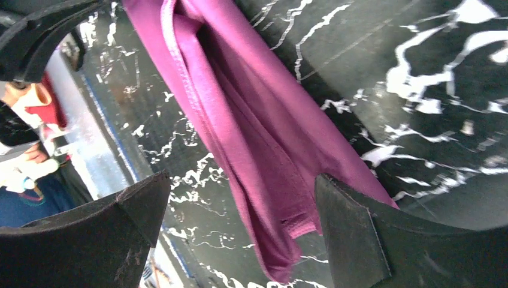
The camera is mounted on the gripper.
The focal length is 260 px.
> How much approach distance remains between the fingertips and the napkin @ (239, 108)? Round it. Tell me briefly.
Along where the gripper points, the separation between its tips and the napkin @ (239, 108) is 4cm.
